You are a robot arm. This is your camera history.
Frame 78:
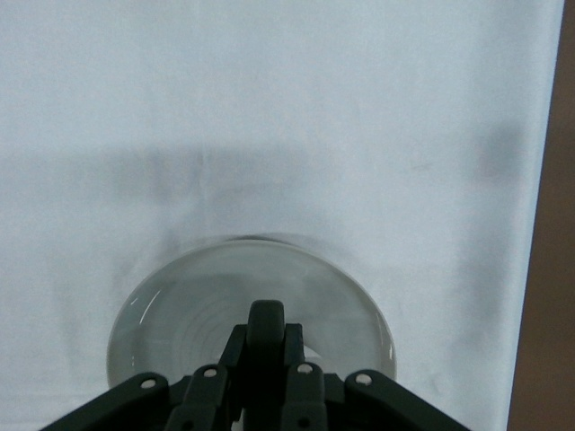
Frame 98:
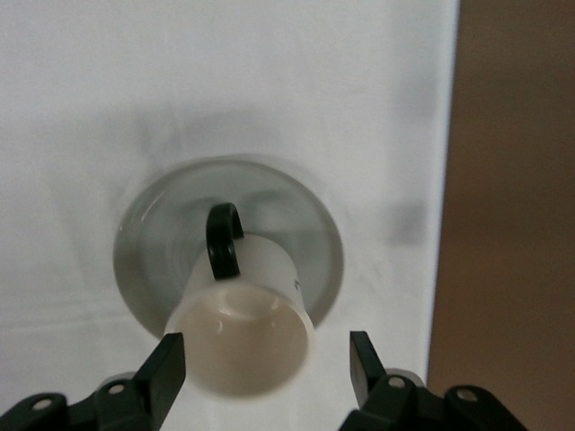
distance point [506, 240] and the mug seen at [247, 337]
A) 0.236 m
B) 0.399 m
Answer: A
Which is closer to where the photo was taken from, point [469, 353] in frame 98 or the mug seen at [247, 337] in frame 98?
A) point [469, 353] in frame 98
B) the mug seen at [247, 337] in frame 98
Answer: B
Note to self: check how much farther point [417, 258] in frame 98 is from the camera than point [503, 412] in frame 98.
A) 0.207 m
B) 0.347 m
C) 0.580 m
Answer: A
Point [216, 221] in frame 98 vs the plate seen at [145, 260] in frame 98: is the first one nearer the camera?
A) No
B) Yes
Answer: B
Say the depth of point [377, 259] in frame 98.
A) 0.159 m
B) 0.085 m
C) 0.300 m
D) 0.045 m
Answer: C
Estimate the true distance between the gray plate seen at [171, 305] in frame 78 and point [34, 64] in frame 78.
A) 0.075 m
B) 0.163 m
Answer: B
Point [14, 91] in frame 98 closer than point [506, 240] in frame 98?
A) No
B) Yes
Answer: B
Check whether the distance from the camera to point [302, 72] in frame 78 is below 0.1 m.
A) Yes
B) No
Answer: B
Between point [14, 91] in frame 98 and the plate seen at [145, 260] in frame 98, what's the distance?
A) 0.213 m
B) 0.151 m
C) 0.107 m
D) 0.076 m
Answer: B
